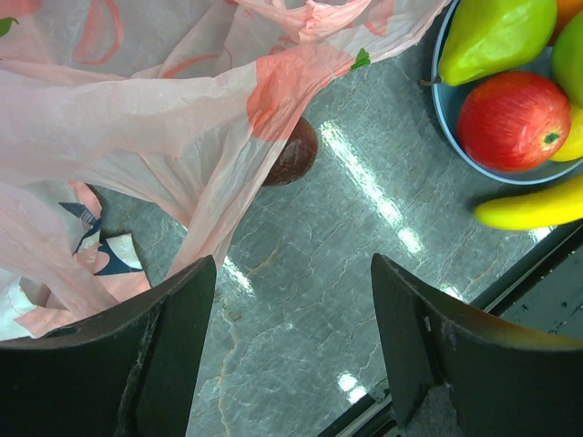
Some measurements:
Which of the yellow banana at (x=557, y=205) or the red apple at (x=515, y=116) leaves more empty space between itself and the top of the image?
the yellow banana
Would the yellow banana be in the half of this photo touching the neighbouring image if the neighbour went on the right?
yes
If the image were flipped top to bottom before planning, on which side, right or left, would the blue plate at (x=448, y=99) appear?
right
